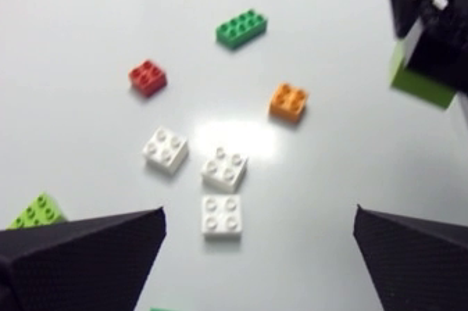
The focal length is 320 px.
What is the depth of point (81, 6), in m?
0.429
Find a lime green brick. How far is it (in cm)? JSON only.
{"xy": [42, 214], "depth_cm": 22.7}
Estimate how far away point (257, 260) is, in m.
0.244
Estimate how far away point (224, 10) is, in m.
0.427
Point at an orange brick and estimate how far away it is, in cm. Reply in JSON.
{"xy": [289, 97], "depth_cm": 31.8}
